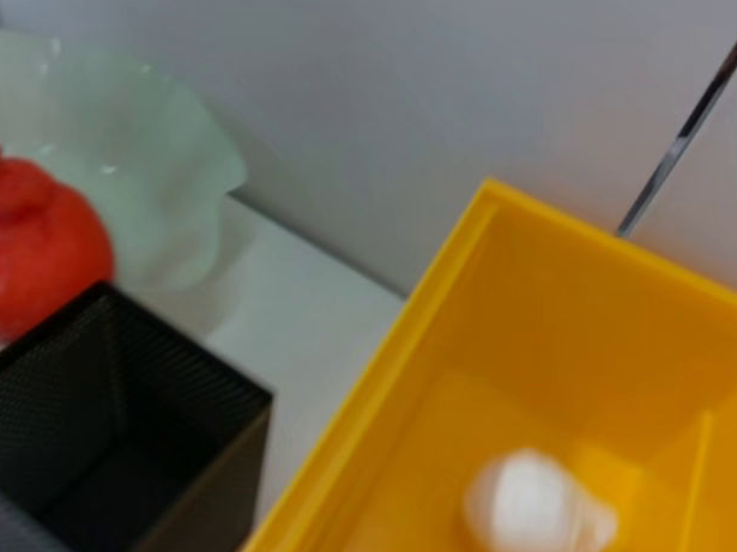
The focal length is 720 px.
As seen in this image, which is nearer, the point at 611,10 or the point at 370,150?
the point at 611,10

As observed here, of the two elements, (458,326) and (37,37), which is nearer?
(458,326)

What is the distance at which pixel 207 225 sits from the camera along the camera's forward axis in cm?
36.0

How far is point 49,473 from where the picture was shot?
27.3 centimetres

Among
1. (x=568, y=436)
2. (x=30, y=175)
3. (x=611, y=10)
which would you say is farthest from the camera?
(x=568, y=436)

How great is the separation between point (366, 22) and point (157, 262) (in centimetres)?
15.8

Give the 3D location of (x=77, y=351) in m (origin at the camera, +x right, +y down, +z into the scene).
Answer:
(-0.097, 0.025, 0.245)

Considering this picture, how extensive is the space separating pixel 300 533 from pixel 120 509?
118 mm

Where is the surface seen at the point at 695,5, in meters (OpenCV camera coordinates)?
(0.115, -0.095, 0.256)

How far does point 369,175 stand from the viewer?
15.08 inches

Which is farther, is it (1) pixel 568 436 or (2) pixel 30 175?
(1) pixel 568 436

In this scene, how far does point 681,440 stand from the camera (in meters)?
0.330

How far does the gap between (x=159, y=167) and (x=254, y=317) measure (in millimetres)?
102

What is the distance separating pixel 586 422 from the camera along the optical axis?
13.99 inches

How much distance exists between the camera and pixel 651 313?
0.305 meters

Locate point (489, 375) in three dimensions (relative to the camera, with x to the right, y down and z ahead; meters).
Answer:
(0.061, 0.051, 0.368)

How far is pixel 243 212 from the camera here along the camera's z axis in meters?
0.426

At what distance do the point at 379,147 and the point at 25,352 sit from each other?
0.661 feet

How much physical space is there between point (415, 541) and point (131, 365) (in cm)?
14.2

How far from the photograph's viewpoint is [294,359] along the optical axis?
0.364 m

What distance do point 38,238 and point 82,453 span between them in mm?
96

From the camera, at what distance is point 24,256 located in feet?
1.031

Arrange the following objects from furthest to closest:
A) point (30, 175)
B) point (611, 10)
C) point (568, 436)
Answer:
point (568, 436)
point (30, 175)
point (611, 10)
